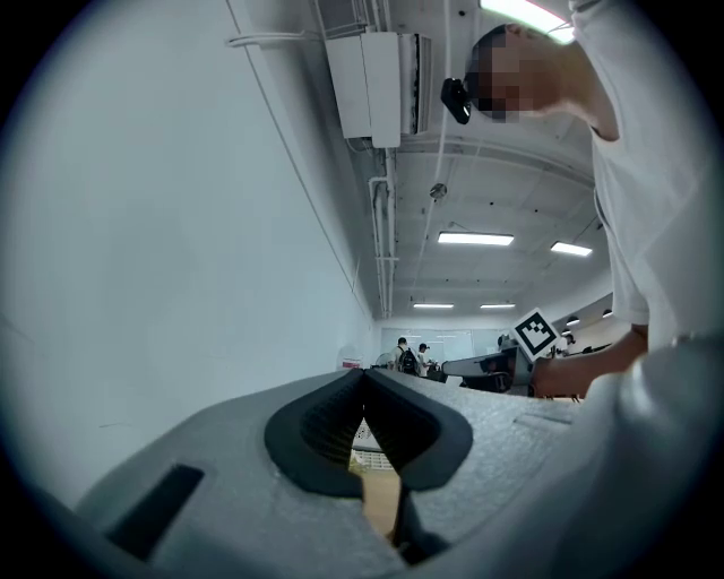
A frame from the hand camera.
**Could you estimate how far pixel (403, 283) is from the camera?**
546.4 cm

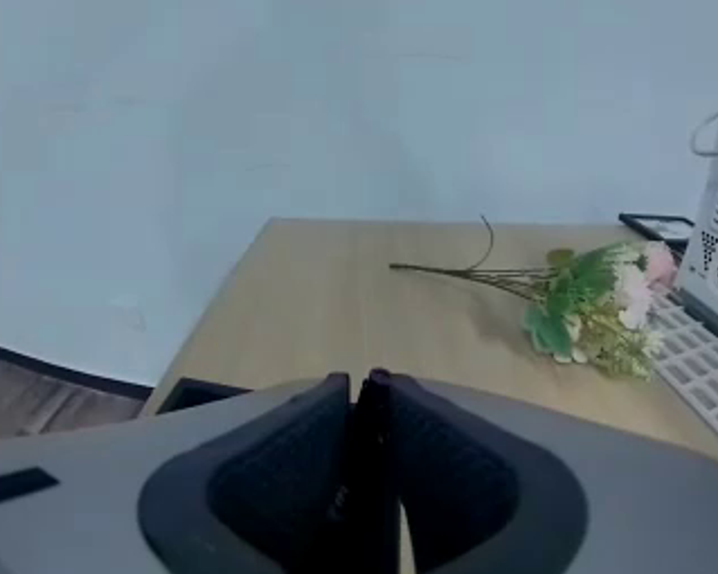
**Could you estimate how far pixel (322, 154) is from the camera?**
67.3 cm

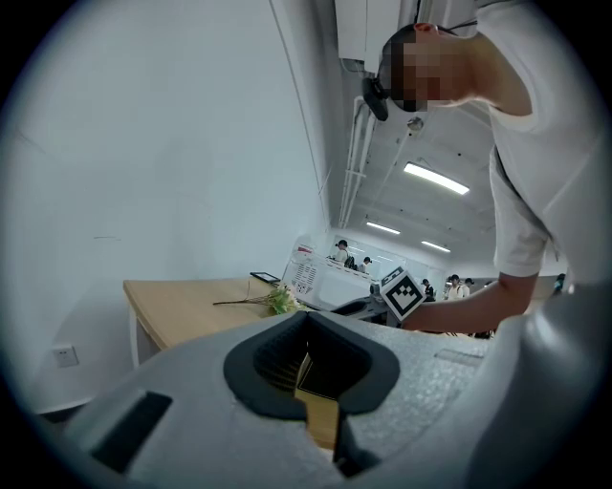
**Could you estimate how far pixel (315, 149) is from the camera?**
158.2 cm

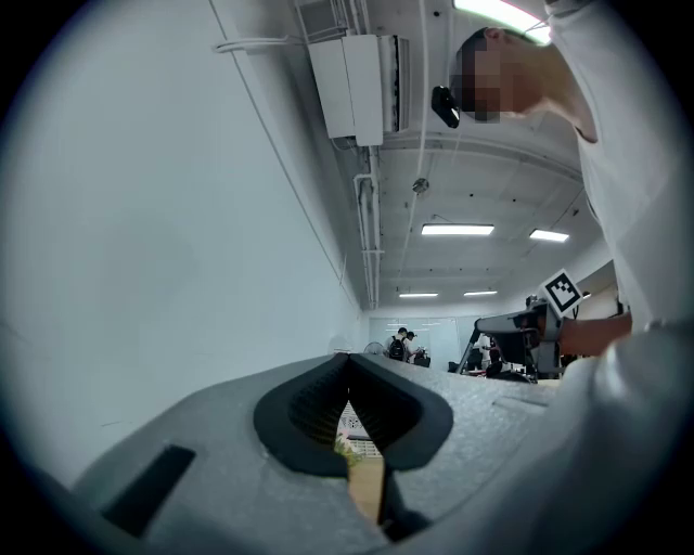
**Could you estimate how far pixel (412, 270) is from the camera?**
516.9 cm

